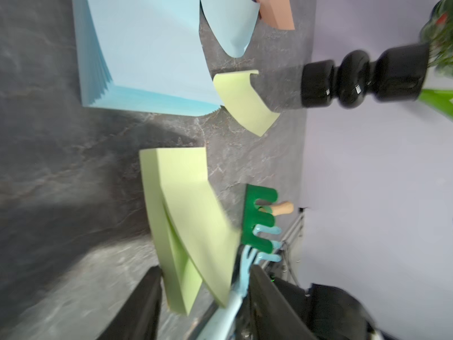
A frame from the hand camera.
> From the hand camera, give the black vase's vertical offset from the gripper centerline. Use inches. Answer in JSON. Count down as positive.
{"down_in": -2.7}
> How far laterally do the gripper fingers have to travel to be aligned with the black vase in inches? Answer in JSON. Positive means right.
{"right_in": 13.0}
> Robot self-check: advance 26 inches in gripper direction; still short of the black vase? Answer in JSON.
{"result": false}
